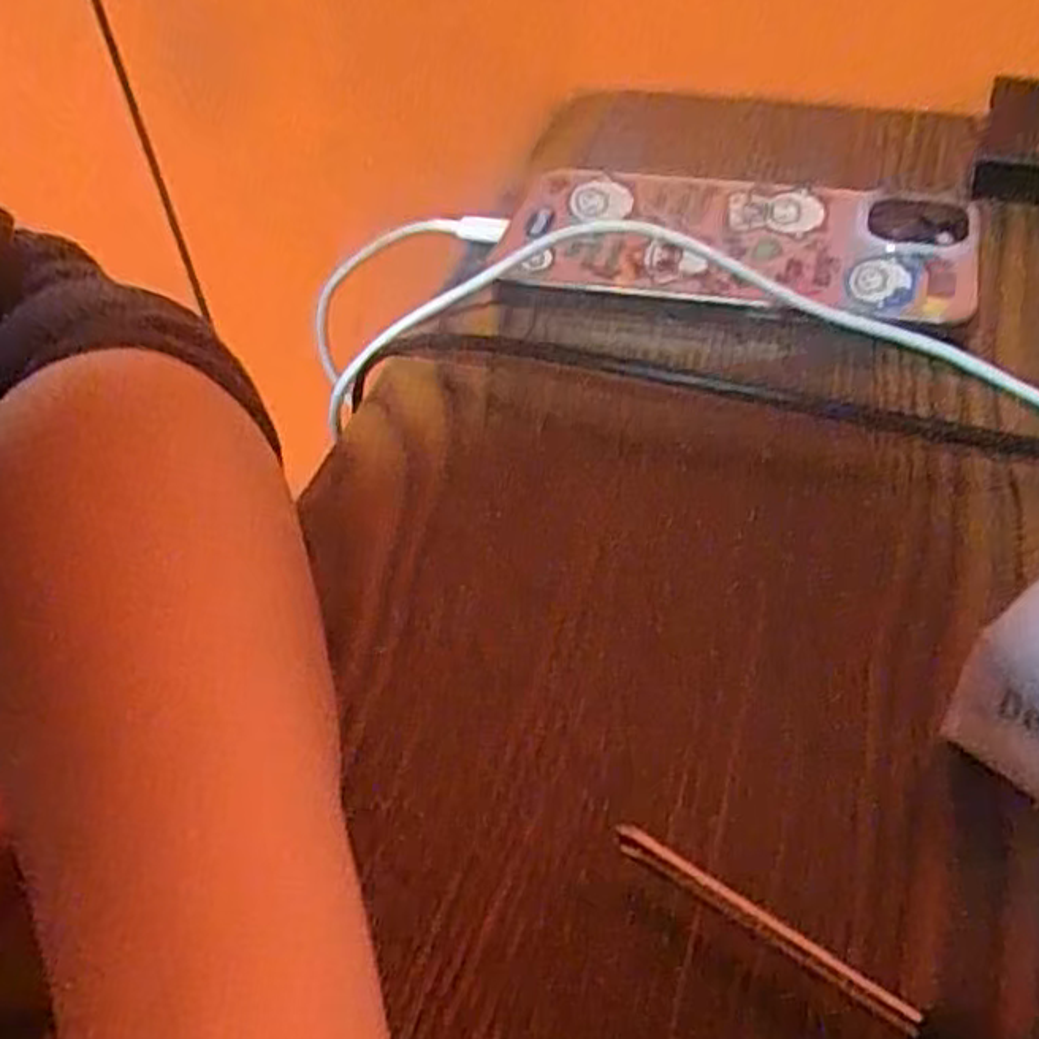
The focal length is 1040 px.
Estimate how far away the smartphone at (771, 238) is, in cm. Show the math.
Opposite edges: (505, 229), (979, 263)
Physical span across the line of sight ~ 13.8 cm
Span in pixels = sqrt((979 - 505)**2 + (263 - 229)**2) = 475 px
Depth = focal length * physical span / span in pixels = 1040 * 13.8 / 475 = 30.2 cm
